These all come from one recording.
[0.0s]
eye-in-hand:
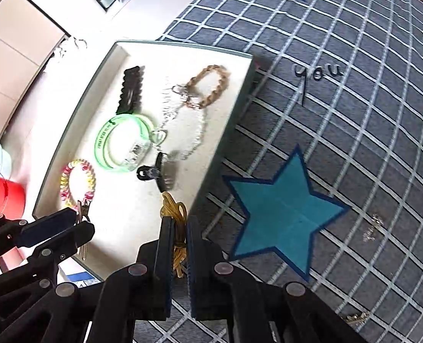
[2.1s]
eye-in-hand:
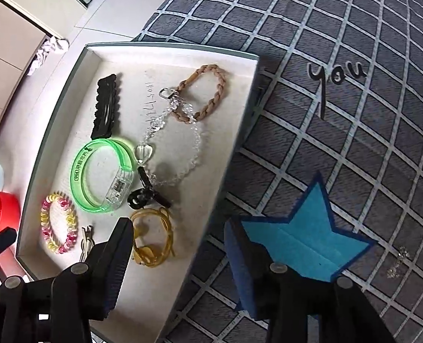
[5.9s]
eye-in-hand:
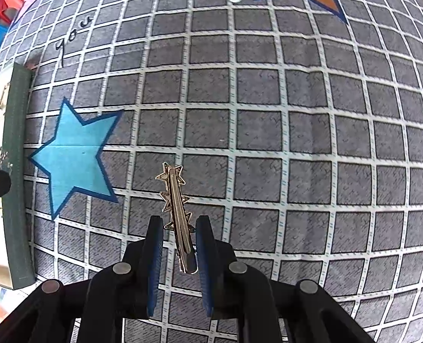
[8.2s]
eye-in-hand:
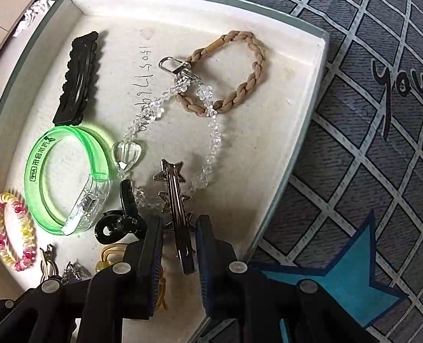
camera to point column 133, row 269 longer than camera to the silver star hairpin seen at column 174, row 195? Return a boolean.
False
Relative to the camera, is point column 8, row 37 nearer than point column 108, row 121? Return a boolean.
False
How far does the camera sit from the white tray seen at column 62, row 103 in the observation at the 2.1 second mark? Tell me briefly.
Around 22.7 cm.
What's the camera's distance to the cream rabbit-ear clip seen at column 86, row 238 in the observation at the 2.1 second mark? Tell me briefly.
21.7 cm, roughly.
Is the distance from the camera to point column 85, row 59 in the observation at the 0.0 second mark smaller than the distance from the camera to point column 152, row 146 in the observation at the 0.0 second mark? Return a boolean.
False
